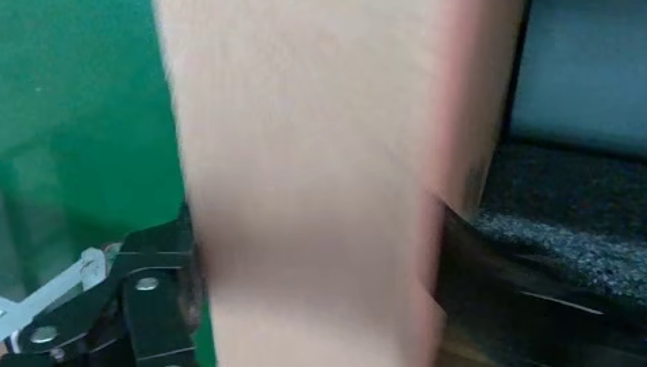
Depth to the spot at pixel [547, 35], please. In mm, please. A rough figure will do. Answer: 356 millimeters
depth of the spot at pixel [114, 197]
In mm, please. A rough figure will do. Answer: 1524 millimeters
Give me the range from the camera to the spot at pixel [562, 56]. In mm, please. A rough figure will do. Answer: 358 millimeters
How far would I have to move to get from the spot at pixel [620, 218] to the spot at pixel [623, 260] in a straight line in mm? A rough figure will do. Answer: 25 millimeters
Tell me which of the spot at pixel [623, 260] and the spot at pixel [8, 58] is more distant from the lens. Answer: the spot at pixel [8, 58]
Straight-line distance, the spot at pixel [114, 197] to the spot at pixel [562, 56] in mm? A rough figure will do. Answer: 1363 millimeters
